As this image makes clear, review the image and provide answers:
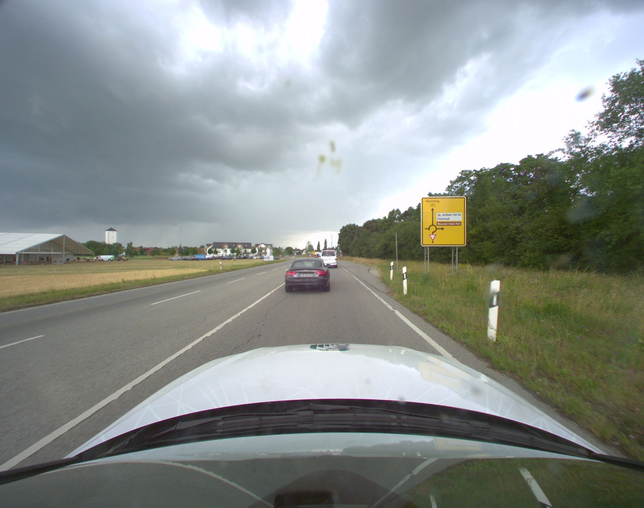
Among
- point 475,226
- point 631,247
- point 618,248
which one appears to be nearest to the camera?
point 631,247

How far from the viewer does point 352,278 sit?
1486 cm

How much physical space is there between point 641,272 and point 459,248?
12049 millimetres

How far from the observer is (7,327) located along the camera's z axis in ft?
18.3

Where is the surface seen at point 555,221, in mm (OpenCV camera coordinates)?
(13313, -1794, 13984)

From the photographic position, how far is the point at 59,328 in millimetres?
5309

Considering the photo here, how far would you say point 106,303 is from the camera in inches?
332

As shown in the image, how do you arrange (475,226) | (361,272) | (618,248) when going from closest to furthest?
(618,248)
(361,272)
(475,226)

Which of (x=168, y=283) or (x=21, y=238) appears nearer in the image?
(x=168, y=283)

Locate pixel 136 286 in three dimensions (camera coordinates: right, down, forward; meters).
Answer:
(-10.06, 1.78, 12.75)

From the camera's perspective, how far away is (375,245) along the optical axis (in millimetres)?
49008

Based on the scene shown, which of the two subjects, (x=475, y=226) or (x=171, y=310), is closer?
(x=171, y=310)

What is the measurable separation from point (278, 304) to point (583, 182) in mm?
13602

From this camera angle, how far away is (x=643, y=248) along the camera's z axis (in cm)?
1029

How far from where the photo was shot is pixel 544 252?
48.6ft

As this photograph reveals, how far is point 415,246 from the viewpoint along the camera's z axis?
1283 inches

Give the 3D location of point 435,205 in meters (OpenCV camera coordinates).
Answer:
(6.49, -2.80, 14.35)

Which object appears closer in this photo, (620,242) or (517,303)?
(517,303)

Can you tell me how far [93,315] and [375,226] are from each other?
75205 millimetres

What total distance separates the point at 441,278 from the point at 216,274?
17300 mm

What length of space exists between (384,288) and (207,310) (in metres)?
6.80

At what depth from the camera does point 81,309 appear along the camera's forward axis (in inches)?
290

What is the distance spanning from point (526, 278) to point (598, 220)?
459 centimetres
